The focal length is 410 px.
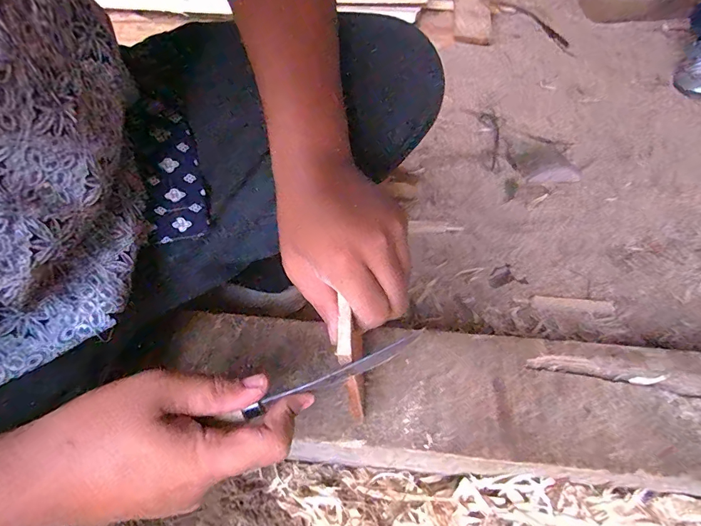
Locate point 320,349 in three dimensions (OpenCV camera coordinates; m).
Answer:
(-0.029, 0.084, 0.400)

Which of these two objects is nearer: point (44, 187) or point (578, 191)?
point (44, 187)

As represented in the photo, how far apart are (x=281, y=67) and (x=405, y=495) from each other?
402 millimetres

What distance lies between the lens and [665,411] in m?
0.38

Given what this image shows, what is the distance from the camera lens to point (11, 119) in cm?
18.3

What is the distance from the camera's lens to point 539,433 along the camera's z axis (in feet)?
1.19

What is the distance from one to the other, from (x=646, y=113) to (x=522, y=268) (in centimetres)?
66.6

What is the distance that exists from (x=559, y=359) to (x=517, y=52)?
1.13 m

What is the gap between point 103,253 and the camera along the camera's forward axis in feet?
0.91

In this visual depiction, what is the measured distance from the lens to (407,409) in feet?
1.23

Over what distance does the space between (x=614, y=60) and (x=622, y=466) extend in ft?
4.16

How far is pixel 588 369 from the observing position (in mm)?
396

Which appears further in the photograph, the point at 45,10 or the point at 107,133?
the point at 107,133

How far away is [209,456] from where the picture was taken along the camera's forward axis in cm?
21.6

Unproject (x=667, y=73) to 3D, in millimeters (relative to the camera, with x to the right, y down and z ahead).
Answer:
(898, -536, 1159)

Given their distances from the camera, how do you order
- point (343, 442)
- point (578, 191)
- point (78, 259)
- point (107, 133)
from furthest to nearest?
1. point (578, 191)
2. point (343, 442)
3. point (78, 259)
4. point (107, 133)

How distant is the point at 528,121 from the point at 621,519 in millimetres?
893

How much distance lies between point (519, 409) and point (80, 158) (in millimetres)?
386

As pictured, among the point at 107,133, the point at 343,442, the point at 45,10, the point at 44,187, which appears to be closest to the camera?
the point at 45,10

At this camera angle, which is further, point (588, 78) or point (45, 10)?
point (588, 78)

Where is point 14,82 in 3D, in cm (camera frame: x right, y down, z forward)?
(-14.7, -7.9, 17.9)

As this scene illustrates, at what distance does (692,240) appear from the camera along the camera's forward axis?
0.70 metres

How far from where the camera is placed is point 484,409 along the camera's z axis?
37.3cm
